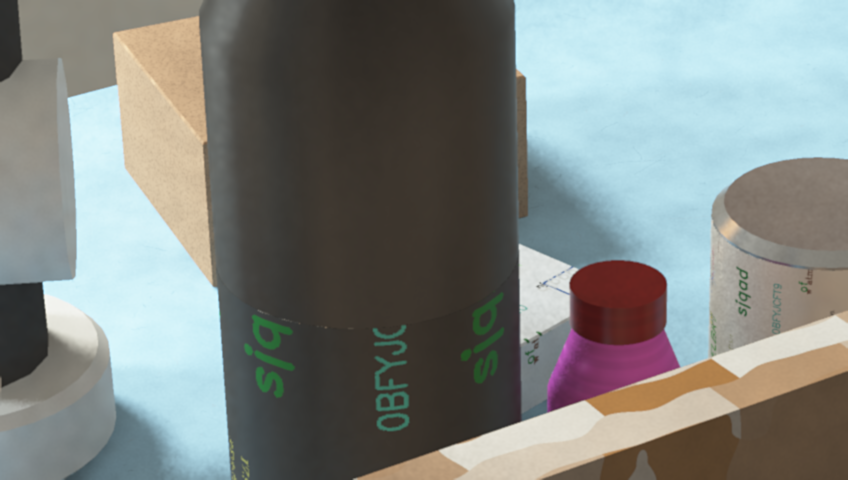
Relative to the camera, is pixel (83, 271) farther off than pixel (409, 476)? Reply YES or NO.
=> YES
Between pixel (83, 271) and pixel (528, 293), what's the distance? Report lengths in centimeters.
=> ~19.4 centimeters
So how far is pixel (847, 276) from pixel (198, 41)? Report lengths in centimeters.
=> ~36.2 centimeters
Which is nearer to us in this shot, pixel (528, 293) or pixel (229, 72)?
=> pixel (229, 72)
